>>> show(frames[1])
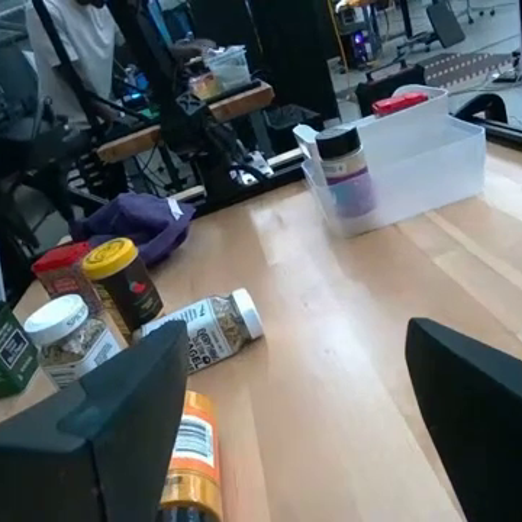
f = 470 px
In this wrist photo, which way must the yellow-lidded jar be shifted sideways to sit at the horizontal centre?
right
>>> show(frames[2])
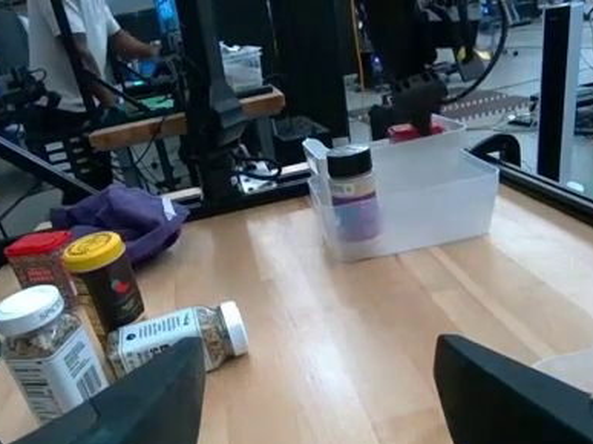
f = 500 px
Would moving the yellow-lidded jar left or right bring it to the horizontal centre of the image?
right
